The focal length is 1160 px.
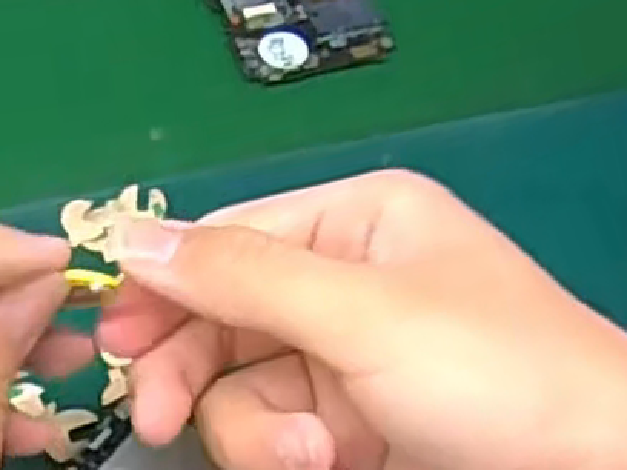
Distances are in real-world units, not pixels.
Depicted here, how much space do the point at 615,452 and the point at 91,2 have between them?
321 millimetres

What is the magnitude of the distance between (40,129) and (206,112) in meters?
0.064

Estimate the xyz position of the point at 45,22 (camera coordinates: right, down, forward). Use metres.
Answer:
(-0.111, -0.088, 0.473)

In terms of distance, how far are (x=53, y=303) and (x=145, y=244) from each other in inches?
0.99

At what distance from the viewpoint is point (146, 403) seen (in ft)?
0.882

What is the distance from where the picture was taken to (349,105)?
1.524 ft

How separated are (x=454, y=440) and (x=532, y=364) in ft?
0.075

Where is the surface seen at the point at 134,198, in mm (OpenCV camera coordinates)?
(-63, -13, 405)

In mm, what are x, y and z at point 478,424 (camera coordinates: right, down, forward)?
(34, 40, 245)

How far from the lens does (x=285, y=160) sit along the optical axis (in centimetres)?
43.7

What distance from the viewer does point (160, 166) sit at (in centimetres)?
43.4

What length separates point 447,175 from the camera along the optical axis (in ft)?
1.435

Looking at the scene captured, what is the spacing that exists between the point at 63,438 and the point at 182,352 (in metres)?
0.082

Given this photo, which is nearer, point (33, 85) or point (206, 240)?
point (206, 240)

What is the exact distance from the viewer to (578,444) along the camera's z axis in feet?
0.788

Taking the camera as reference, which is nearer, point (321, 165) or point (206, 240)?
point (206, 240)

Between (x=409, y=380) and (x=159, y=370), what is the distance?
0.211 feet

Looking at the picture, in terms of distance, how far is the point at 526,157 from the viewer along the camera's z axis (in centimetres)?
44.2

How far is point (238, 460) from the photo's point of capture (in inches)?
10.50

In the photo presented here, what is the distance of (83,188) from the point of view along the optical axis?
42.6 cm
